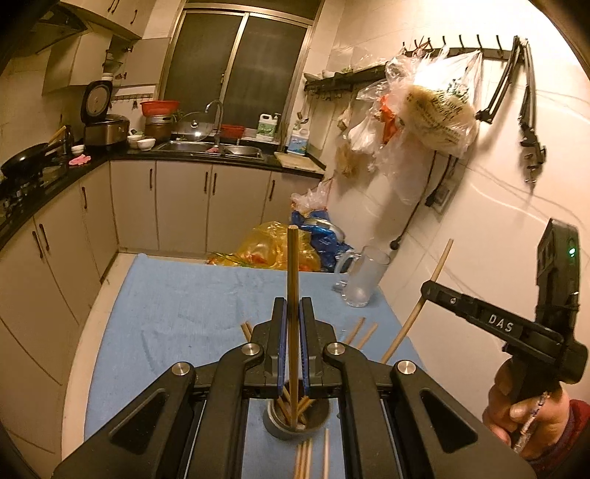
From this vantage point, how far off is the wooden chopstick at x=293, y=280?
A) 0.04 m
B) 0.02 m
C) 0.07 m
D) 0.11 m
D

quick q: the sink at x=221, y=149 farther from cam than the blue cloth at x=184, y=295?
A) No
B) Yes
B

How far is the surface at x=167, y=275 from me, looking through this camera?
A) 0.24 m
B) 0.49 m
B

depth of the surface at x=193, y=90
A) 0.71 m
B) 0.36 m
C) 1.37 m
C

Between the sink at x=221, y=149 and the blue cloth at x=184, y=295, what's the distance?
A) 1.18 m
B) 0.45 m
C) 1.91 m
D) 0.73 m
A

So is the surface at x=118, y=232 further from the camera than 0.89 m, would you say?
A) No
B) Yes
B

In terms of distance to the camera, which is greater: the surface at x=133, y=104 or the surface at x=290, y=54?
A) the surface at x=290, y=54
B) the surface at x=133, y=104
A

